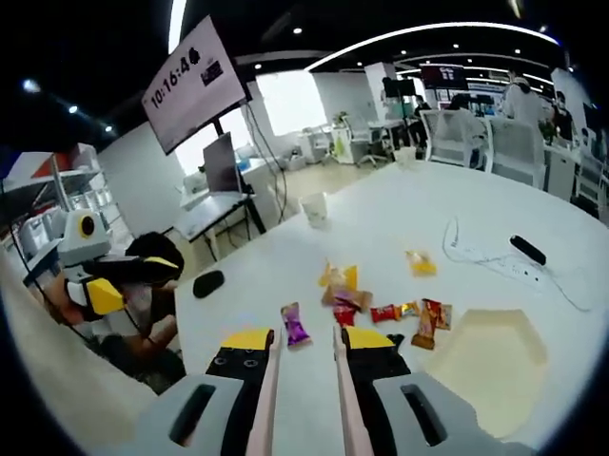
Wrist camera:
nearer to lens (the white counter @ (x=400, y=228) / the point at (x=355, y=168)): the white counter @ (x=400, y=228)
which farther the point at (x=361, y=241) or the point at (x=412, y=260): the point at (x=361, y=241)
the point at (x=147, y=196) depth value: 316.6 cm
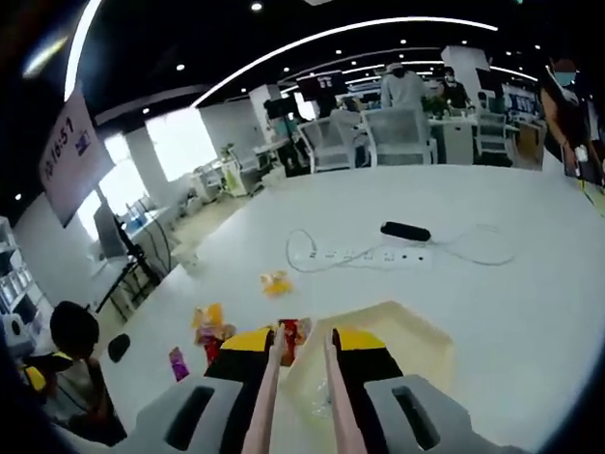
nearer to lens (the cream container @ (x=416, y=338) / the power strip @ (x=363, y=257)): the cream container
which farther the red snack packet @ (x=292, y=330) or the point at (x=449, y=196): the point at (x=449, y=196)
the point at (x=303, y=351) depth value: 23.7 cm
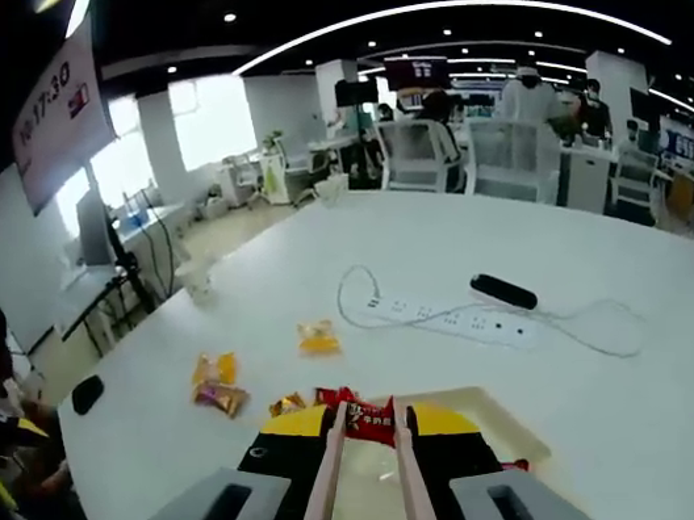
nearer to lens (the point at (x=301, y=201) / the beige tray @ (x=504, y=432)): the beige tray @ (x=504, y=432)
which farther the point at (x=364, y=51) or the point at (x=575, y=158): the point at (x=364, y=51)
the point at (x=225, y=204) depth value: 446.0 cm
